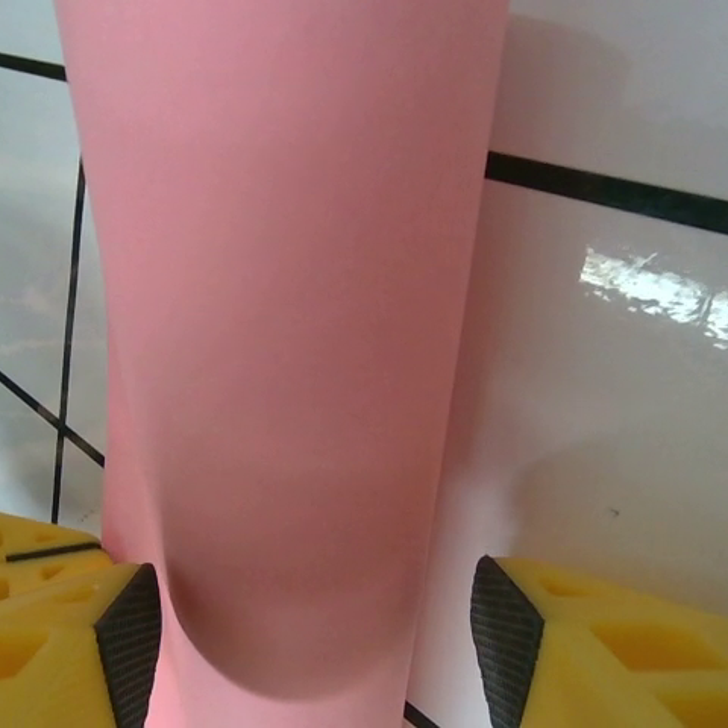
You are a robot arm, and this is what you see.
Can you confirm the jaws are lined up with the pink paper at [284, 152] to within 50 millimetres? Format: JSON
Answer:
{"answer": false}
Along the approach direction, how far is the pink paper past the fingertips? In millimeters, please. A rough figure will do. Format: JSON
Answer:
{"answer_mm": 8}
